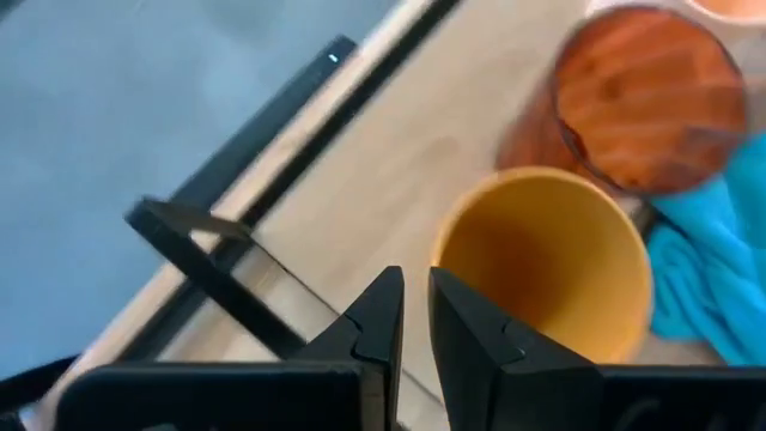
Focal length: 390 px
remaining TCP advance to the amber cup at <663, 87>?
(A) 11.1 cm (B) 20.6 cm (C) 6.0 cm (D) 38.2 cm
A
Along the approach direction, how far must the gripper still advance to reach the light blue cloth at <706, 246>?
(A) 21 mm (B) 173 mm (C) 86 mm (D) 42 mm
B
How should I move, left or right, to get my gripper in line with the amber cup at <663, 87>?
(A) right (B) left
A
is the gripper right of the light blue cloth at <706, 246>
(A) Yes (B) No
B
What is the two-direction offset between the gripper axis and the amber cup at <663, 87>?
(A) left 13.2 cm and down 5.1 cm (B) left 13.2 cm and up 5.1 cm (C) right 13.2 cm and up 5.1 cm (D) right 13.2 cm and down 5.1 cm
C
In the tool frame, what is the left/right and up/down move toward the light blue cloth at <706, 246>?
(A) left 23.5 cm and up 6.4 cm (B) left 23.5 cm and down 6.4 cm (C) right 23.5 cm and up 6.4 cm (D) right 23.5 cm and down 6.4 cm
D
